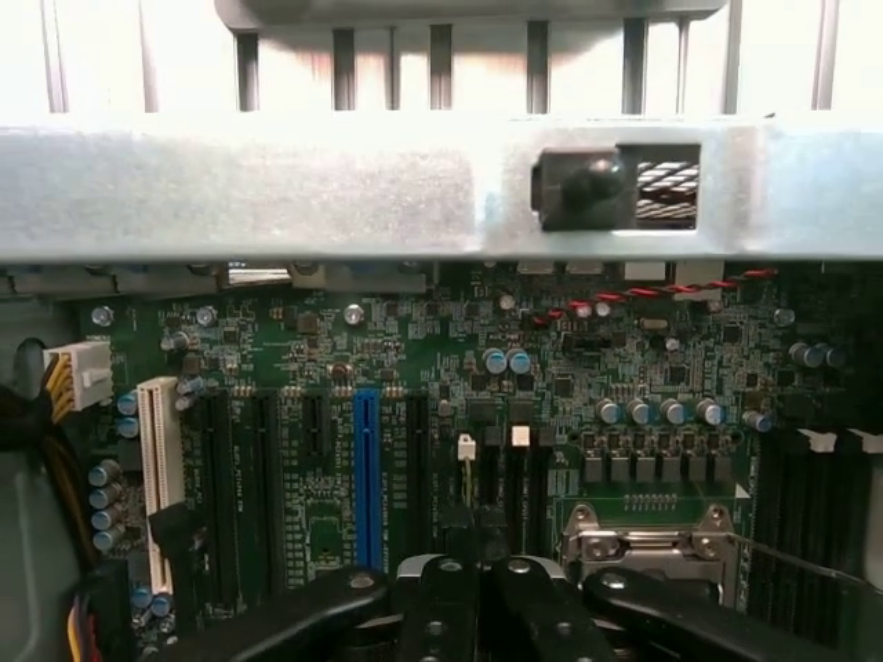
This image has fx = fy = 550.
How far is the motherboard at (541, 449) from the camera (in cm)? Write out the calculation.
Actual span ≈ 28.6 cm
Edge pixels: (95, 461), (816, 443)
Span in the image = √((816 - 95)² + (461 - 443)²) = 721 px
Depth = focal length · actual span / span in the image = 550 · 28.6 / 721 = 21.8 cm
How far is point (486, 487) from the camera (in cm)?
22.1
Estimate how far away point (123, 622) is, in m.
0.220
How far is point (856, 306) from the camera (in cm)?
21.5
